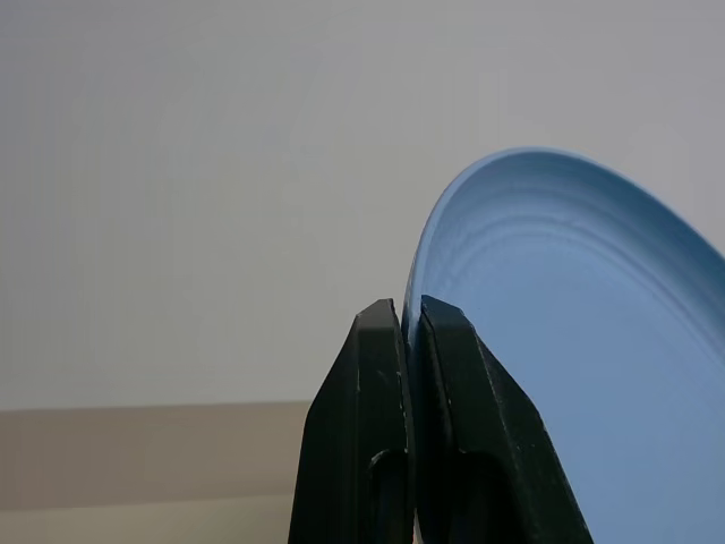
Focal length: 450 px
Q: Pixel (332,384) is less than 10 cm from camera, true? Return JSON.
A: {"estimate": true}
Q: Pixel (437,304) and pixel (656,407): which is further from the camera? Return JSON.
A: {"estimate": "pixel (656,407)"}
Q: If I'm looking through this camera, how far away is pixel (512,345)? (Unit: centimeters) Return JSON.
A: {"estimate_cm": 14.0}
